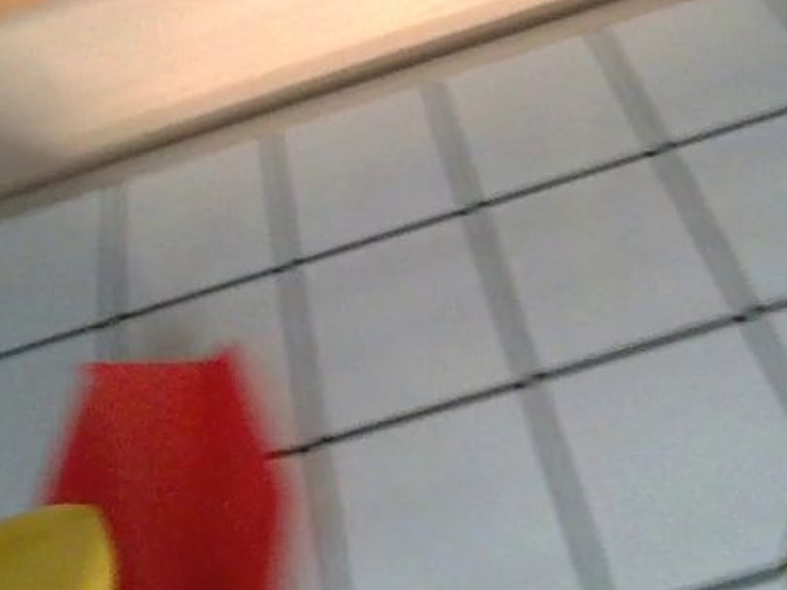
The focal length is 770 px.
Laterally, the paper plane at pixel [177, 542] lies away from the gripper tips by 0.107m left.
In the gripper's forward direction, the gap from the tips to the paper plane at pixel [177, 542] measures 0.164m.
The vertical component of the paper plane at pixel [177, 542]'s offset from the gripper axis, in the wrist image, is 0.176m down.
